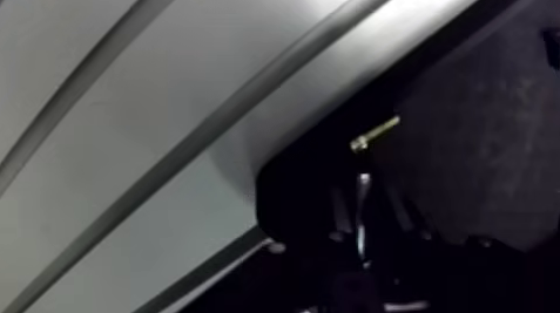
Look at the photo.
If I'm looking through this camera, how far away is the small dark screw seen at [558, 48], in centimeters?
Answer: It's 15.2 centimeters away.
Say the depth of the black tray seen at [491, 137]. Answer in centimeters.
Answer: 17.5 centimeters, roughly.
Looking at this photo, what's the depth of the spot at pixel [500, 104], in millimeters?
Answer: Roughly 168 millimeters from the viewpoint.
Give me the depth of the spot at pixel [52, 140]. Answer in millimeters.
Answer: Roughly 169 millimeters.
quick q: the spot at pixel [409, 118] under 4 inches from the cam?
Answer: No
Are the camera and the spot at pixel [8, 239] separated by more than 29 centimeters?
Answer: No
